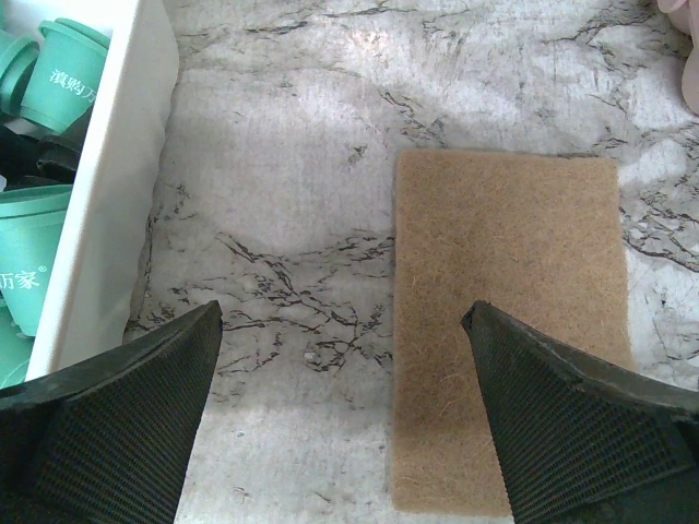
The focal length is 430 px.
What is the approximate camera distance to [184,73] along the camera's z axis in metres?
0.207

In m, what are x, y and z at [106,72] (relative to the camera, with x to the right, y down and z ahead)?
(-0.074, -0.058, 0.128)

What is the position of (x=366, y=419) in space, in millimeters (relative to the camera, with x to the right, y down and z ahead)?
(6, 62, 171)

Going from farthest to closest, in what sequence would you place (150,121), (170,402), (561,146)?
(561,146)
(150,121)
(170,402)

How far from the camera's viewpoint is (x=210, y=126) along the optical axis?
0.656 feet

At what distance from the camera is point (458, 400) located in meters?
0.167

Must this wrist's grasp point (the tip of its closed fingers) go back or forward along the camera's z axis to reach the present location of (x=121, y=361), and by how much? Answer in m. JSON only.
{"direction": "back", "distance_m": 0.057}

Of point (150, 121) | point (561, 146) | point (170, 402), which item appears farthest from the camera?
point (561, 146)

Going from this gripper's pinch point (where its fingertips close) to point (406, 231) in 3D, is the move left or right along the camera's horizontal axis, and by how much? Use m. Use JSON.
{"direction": "right", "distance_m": 0.029}

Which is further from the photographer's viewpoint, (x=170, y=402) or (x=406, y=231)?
(x=406, y=231)

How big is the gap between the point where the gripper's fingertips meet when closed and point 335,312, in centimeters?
3.2

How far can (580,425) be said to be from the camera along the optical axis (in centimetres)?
7.9

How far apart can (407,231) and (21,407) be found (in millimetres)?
147

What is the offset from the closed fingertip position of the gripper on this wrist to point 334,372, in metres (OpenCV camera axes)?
(-0.001, 0.026, 0.026)

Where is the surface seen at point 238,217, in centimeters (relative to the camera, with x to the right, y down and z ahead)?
(-5.0, -2.1, 18.9)

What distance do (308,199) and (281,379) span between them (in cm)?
7.9

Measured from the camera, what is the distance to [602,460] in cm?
7.2

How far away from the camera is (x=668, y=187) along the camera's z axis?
0.663 feet

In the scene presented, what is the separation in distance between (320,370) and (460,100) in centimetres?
14.4

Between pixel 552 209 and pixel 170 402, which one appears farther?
pixel 552 209

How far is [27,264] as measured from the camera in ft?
0.405

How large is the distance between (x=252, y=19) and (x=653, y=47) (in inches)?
8.18

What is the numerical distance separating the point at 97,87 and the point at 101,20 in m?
0.059

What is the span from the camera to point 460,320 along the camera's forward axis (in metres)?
0.174

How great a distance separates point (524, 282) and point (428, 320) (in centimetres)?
4.4

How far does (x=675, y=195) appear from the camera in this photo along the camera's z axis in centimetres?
20.1

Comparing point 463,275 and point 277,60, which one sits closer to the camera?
point 463,275
